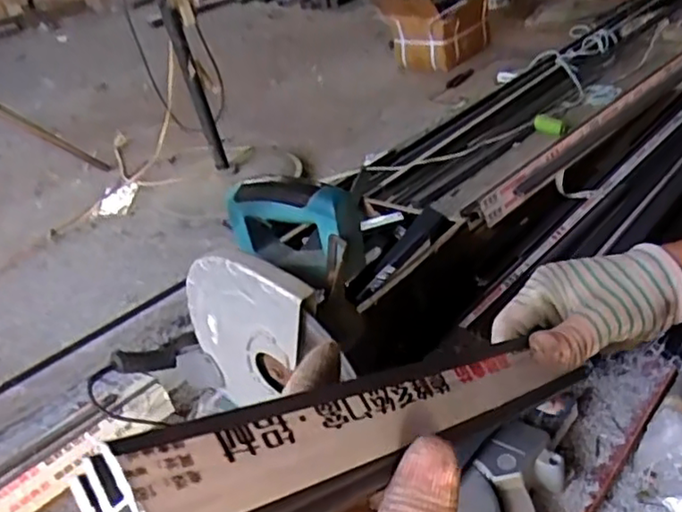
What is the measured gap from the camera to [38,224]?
6.045 ft

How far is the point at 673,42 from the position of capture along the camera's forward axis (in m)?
2.417

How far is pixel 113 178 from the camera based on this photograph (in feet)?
6.547

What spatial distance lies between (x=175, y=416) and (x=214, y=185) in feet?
2.703

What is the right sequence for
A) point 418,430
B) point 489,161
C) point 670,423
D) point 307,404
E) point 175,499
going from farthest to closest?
point 489,161 > point 670,423 > point 418,430 > point 307,404 > point 175,499

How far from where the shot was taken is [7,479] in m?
0.957

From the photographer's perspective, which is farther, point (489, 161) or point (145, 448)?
point (489, 161)

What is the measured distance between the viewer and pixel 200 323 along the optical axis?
30.14 inches

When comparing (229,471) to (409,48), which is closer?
(229,471)

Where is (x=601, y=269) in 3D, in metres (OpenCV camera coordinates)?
(0.172, 0.009, 0.406)

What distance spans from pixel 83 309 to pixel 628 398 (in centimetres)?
113.8

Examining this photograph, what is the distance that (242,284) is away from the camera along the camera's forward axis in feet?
2.118

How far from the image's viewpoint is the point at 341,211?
646mm

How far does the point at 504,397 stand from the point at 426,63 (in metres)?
2.444

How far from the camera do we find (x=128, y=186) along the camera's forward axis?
6.330 ft

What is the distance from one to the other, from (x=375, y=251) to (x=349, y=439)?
907 mm

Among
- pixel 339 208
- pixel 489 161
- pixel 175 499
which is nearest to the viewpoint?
pixel 175 499

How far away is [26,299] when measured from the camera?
1537 mm

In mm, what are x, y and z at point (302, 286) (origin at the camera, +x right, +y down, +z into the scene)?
(-34, 31, 612)

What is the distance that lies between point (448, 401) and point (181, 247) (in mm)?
1401

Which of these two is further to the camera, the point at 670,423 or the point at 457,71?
the point at 457,71

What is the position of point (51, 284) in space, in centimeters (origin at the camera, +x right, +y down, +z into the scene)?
(-64.1, 7.4, 157.9)

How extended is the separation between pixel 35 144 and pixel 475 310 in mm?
1762
